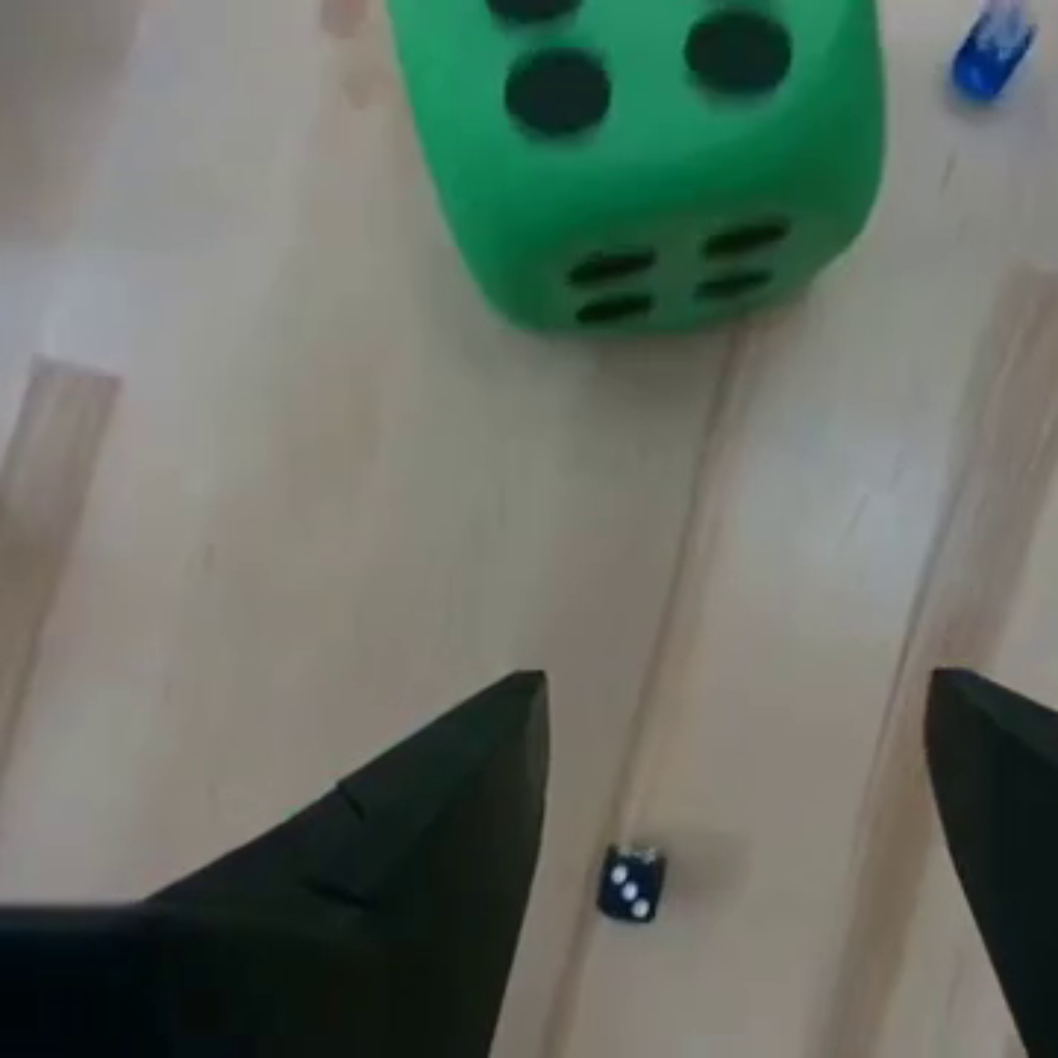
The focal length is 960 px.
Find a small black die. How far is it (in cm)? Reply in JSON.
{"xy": [633, 865], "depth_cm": 21.4}
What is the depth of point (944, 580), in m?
0.222
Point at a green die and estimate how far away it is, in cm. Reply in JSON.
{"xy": [653, 130], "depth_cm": 14.7}
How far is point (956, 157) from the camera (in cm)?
22.8
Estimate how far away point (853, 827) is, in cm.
21.9
